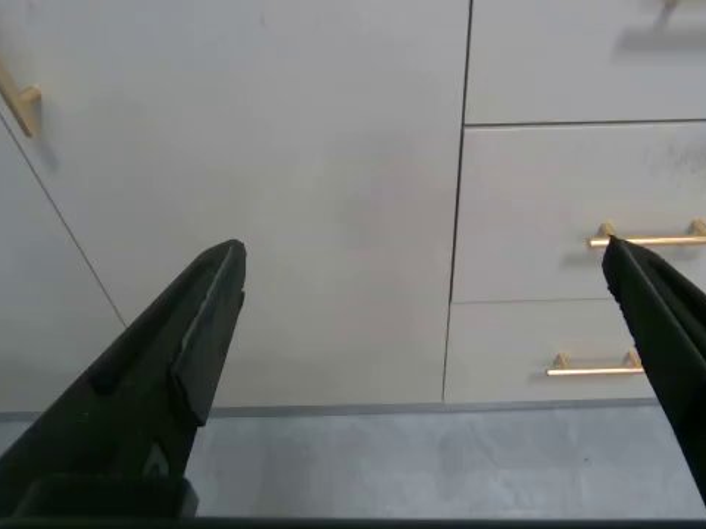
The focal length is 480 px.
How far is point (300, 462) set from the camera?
2.468ft

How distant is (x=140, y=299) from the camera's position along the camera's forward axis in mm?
641

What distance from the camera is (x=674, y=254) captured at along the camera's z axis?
0.533m

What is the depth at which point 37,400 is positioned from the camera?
843 millimetres

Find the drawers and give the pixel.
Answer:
(659, 206)
